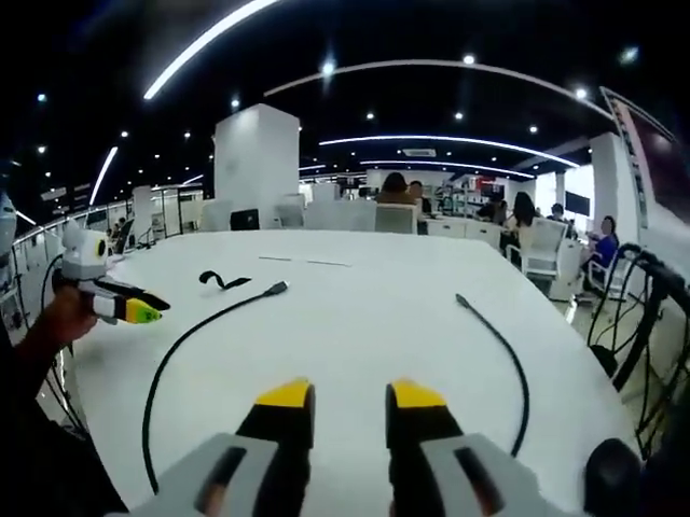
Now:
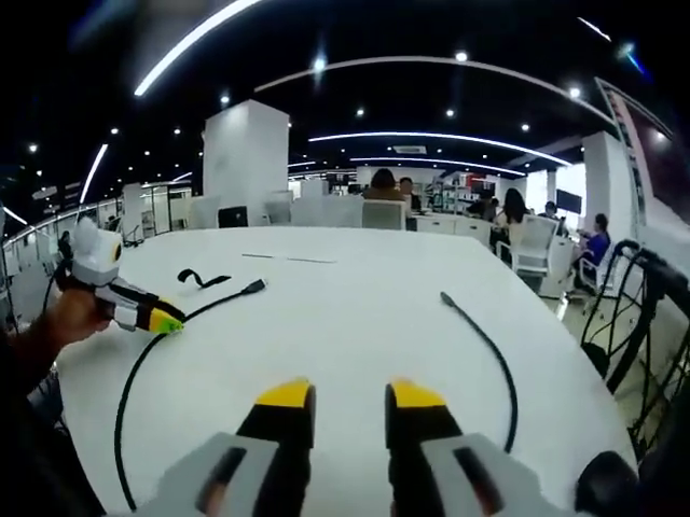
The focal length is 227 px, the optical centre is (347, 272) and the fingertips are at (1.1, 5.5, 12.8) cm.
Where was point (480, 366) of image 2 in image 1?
[492, 366]
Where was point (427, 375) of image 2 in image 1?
[432, 377]
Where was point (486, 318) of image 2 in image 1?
[500, 320]
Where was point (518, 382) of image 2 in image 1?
[529, 382]
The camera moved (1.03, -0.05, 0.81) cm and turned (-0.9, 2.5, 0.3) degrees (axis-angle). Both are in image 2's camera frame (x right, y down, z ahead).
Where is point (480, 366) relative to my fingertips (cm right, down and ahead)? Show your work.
In image 1: (492, 366)
Lens distortion: too large to triangulate
Estimated depth: about 18.4 cm
Right of the camera: about 13.2 cm
Down from the camera: about 9.3 cm
Offset = (right, down, depth) - fingertips = (13.2, 9.3, 18.4) - (1.1, 5.5, 12.8) = (12.1, 3.8, 5.6) cm
Between the fingers? no
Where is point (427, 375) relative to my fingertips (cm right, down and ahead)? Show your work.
In image 1: (432, 377)
Lens distortion: too large to triangulate
Estimated depth: about 18.2 cm
Right of the camera: about 7.2 cm
Down from the camera: about 9.3 cm
Offset = (right, down, depth) - fingertips = (7.2, 9.3, 18.2) - (1.1, 5.5, 12.8) = (6.1, 3.8, 5.4) cm
Between the fingers? no
